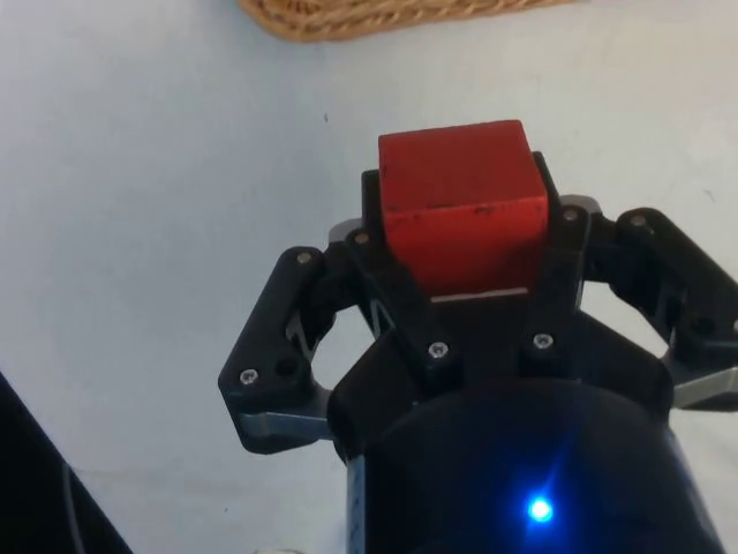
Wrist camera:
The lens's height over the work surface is 0.38 m.
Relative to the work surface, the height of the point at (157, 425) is 0.00 m.
